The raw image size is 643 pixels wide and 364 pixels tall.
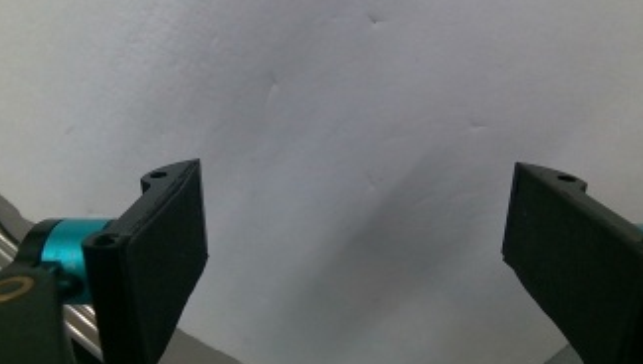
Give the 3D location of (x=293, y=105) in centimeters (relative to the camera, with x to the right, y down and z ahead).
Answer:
(-1.0, -2.6, 14.6)

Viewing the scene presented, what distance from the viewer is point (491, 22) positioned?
0.419 ft

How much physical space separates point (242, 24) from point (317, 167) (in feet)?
0.178

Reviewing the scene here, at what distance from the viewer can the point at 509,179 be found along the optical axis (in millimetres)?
140

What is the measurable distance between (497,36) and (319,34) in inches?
2.15

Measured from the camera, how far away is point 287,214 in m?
0.157

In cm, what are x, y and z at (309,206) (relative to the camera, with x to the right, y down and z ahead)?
(-0.4, 0.9, 15.5)

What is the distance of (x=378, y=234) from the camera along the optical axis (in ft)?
0.502

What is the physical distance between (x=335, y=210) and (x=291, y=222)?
0.017m

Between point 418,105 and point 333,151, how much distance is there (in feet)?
0.105

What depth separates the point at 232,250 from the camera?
0.166 m

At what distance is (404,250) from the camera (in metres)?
0.153

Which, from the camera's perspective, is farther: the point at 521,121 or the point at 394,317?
the point at 394,317

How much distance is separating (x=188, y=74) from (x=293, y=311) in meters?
0.097

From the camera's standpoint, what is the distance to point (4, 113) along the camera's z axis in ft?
0.550

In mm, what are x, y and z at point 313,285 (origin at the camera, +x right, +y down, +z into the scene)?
(-3, 39, 163)

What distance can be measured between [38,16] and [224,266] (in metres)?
0.116

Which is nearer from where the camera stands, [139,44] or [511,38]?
[511,38]

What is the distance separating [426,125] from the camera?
13.9 cm

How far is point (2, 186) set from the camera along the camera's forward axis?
0.581ft

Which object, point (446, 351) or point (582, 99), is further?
point (446, 351)
